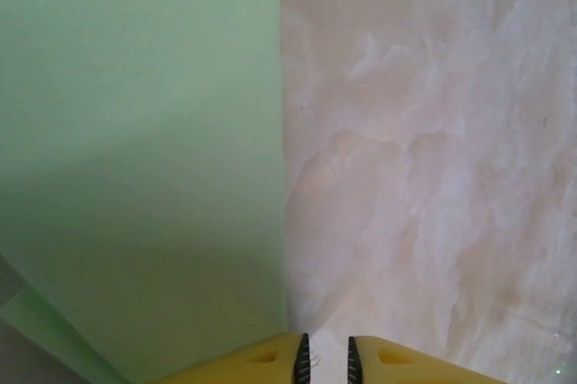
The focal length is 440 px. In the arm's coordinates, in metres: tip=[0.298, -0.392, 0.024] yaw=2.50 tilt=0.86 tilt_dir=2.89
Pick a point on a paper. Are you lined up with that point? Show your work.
Paper: at (127, 167)
Going straight down, the gripper lands at: (301, 342)
Offset right in the image ≈ -0.037 m
Offset up in the image ≈ 0.042 m
Image right, in the arm's axes = (cos(yaw), sin(yaw)) = (cos(2.50), sin(2.50)) = (-0.801, 0.598)
Image up, in the arm's axes = (-sin(yaw), cos(yaw)) = (-0.598, -0.801)
Move = offset right × image right + offset up × image up = -0.037 × (-0.801, 0.598) + 0.042 × (-0.598, -0.801) = (0.005, -0.056) m
New position = tip + move = (0.298, -0.392) + (0.005, -0.056) = (0.303, -0.448) m
Length of the move = √(0.005² + (-0.056)²) = 0.056 m
Lined up (within 0.02 m)? 0.056 ≥ 0.02, so no
